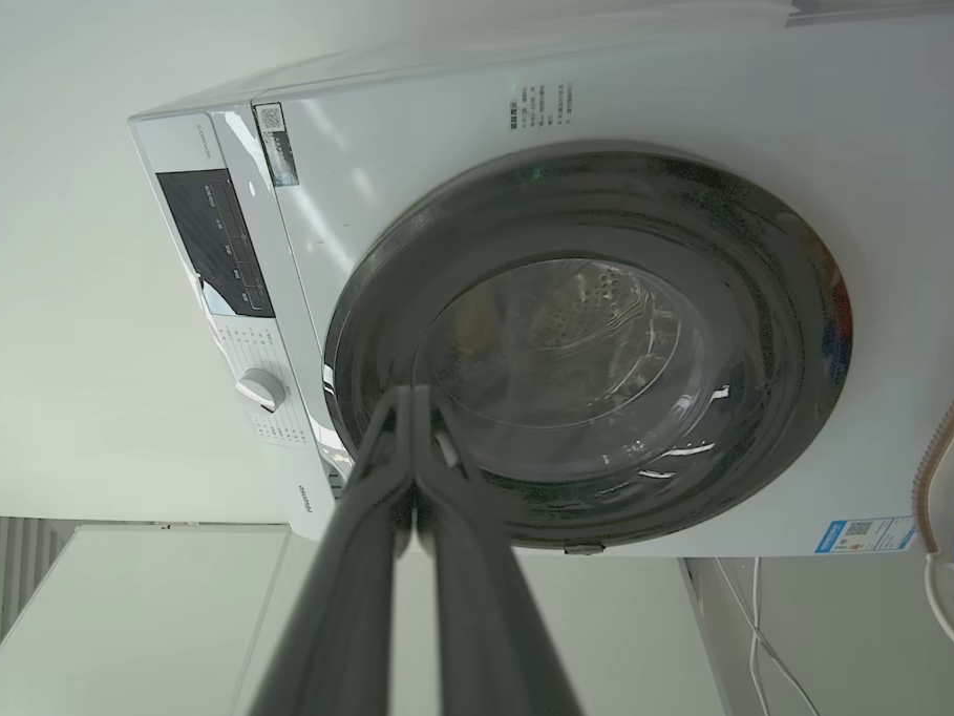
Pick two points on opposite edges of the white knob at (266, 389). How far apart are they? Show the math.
True size ≈ 5.6 cm
Opposite edges: (243, 373), (284, 402)
Size in pixels = sqrt((284 - 243)^2 + (402 - 373)^2) = 50 px
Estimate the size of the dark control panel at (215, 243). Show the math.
True size ≈ 14.8 cm
Opposite edges: (191, 170), (239, 315)
Size in pixels = sqrt((239 - 191)^2 + (315 - 170)^2) = 153 px
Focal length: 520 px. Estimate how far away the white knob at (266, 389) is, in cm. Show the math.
Distance from the camera = focal length * true size / size in pixels = 520 * 5.6 / 50 = 58.2 cm
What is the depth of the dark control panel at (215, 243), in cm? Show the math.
Distance from the camera = focal length * true size / size in pixels = 520 * 14.8 / 153 = 50.3 cm
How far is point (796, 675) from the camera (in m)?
0.989
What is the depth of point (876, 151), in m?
0.382
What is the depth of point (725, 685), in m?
1.226
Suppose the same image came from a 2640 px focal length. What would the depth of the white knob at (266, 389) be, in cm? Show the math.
Distance from the camera = focal length * true size / size in pixels = 2640 * 5.6 / 50 = 295.7 cm
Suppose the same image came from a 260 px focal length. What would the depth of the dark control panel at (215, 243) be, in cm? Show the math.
Distance from the camera = focal length * true size / size in pixels = 260 * 14.8 / 153 = 25.2 cm
